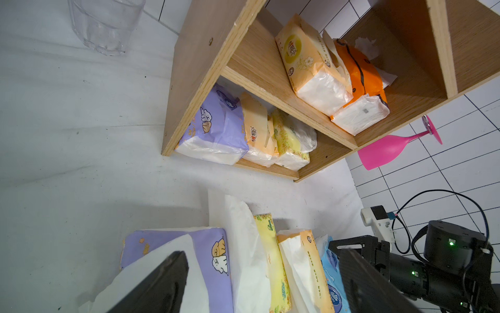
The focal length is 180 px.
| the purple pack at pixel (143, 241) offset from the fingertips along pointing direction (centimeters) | 5 |
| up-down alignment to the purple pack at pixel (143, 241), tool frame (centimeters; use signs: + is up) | -5 |
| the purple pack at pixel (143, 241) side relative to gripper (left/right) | left |
